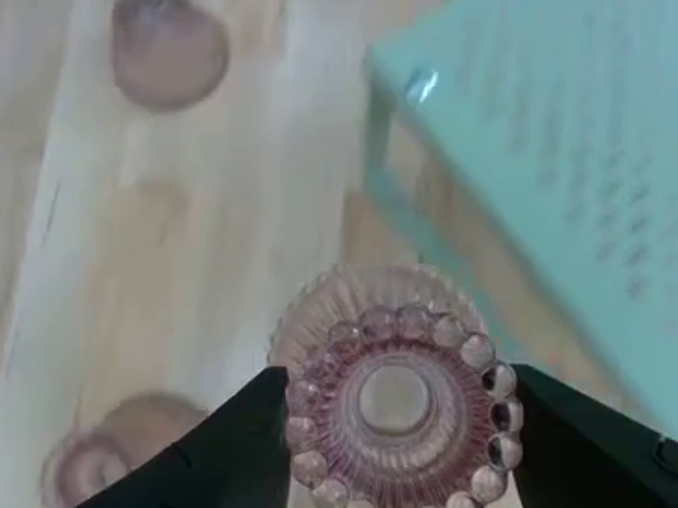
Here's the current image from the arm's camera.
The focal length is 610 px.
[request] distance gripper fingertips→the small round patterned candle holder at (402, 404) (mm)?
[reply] 13
